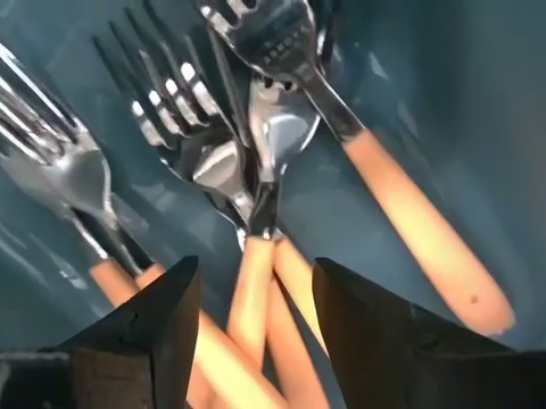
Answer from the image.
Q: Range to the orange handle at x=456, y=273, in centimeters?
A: Estimated at 13.3 centimeters.
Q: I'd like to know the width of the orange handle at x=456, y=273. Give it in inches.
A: Roughly 0.6 inches.
